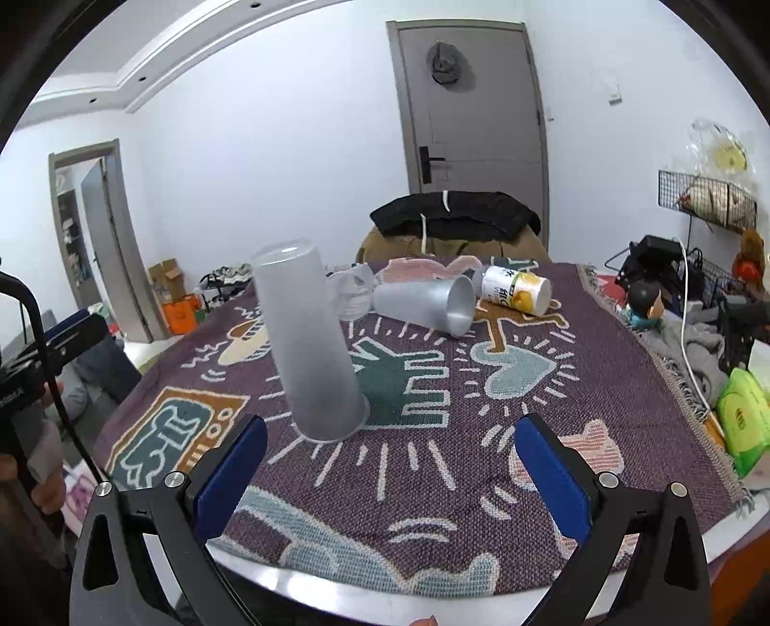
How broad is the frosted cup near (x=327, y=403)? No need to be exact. 6 centimeters.
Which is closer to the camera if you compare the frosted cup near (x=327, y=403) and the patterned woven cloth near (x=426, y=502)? The patterned woven cloth.
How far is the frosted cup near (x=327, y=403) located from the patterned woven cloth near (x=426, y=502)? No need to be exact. 12 centimeters.
